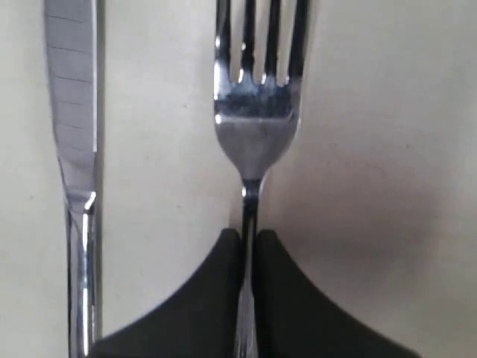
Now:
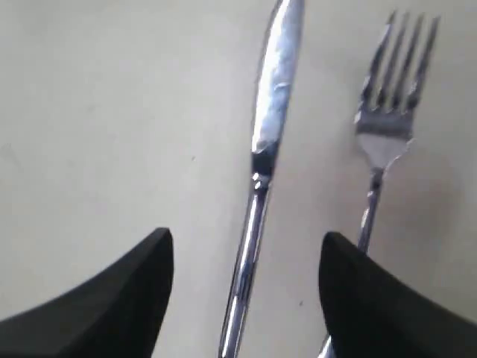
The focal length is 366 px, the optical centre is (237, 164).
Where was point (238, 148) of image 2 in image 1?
[39, 154]
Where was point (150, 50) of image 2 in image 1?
out of view
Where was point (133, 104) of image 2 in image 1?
out of view
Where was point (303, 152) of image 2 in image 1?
[140, 156]
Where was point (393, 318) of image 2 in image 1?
on the gripper
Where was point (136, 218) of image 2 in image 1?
out of view
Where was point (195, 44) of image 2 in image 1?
out of view
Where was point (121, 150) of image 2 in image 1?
out of view
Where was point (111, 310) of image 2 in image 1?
on the gripper
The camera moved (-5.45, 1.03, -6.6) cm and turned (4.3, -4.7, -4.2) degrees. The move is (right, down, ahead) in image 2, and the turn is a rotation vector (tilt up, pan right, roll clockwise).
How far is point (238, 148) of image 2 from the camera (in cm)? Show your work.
In image 1: (39, 154)
Lens distortion: small
Corrected for the turn = (39, 154) rotated by (-4.3, 4.7, 4.2) degrees = (77, 168)
Parallax in x = 77 − 238 = -161 px
Pixels from centre = 77 − 237 = -160 px
Depth = (focal length × move right − pixels from centre × move ahead) ÷ parallax = (366 × (-5.45) − (-160) × (-6.6)) ÷ (-161) = (-1994.7 − 1056) ÷ (-161) = -3050.7 ÷ (-161) = 18.9 cm
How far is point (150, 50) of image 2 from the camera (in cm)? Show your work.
In image 1: out of view, so can't triangulate
Estimated depth ≈ 19.2 cm
